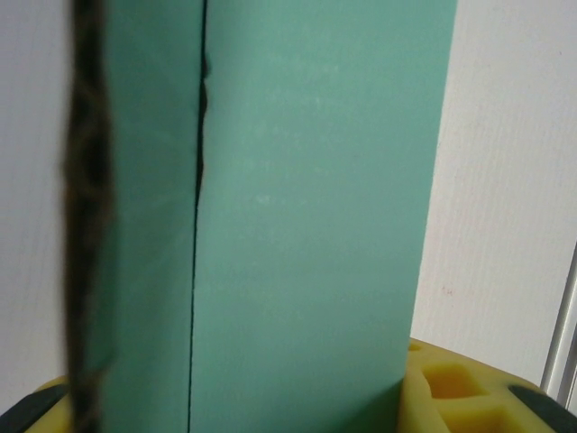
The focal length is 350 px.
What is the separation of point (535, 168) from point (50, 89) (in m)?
0.26

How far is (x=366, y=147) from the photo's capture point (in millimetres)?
61

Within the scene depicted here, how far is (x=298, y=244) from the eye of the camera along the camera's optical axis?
0.198 ft

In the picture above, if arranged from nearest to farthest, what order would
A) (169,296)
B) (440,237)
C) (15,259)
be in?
(169,296) → (15,259) → (440,237)

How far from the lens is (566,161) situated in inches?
8.49

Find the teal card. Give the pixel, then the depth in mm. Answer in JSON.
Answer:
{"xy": [306, 225], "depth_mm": 60}

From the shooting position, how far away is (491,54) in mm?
201

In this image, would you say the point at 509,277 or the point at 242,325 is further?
the point at 509,277

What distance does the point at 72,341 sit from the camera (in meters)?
0.16

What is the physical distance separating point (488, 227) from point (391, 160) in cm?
17.4

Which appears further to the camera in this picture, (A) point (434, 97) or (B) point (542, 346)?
(B) point (542, 346)

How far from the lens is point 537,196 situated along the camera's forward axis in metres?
0.21

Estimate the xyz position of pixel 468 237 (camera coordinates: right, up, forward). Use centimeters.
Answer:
(10.5, -1.2, 20.1)

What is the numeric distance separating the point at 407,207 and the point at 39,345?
0.550 feet

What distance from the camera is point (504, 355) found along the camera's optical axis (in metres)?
0.21

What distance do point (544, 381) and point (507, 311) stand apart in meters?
0.05

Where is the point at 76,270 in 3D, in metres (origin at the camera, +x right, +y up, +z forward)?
(-0.092, -0.023, 0.153)

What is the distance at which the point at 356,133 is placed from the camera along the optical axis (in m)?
0.06
